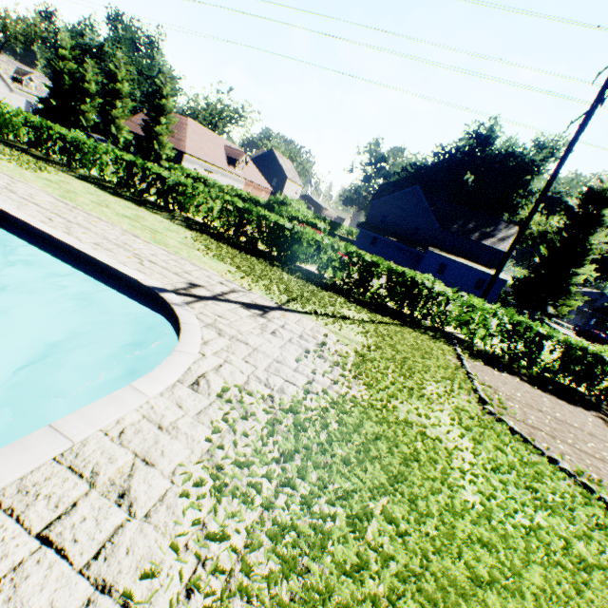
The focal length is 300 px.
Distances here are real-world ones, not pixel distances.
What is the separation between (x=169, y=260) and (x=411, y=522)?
7.66 m

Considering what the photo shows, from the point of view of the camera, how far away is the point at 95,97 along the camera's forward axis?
3650cm

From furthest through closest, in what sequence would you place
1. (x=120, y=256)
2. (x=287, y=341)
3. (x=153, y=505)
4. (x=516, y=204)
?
(x=516, y=204)
(x=120, y=256)
(x=287, y=341)
(x=153, y=505)

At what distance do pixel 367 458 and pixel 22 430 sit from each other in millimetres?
6242

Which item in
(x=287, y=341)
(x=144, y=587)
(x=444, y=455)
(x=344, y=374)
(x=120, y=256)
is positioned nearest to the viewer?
(x=144, y=587)

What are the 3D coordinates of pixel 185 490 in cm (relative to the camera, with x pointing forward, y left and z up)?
(255, 99, -157)

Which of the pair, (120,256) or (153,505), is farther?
(120,256)

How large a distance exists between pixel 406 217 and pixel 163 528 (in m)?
47.8

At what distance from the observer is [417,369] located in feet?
24.2

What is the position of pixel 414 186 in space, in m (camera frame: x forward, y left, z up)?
(43.50, -15.84, 16.79)

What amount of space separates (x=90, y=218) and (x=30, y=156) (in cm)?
1084

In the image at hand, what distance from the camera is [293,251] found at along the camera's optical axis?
13078mm

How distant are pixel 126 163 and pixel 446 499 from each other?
58.8ft

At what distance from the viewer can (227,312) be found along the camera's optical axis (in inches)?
253

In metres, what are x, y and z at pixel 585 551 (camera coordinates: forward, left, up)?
(3.68, -3.41, -3.00)

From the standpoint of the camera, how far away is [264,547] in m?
2.40

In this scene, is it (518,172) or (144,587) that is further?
(518,172)

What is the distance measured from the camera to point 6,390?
20.4 feet

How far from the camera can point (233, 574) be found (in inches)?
86.1

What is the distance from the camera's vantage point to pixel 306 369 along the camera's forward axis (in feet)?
17.7

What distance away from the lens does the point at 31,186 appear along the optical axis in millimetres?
9953

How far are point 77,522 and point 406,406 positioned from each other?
481 cm

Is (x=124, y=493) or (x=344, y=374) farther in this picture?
(x=344, y=374)
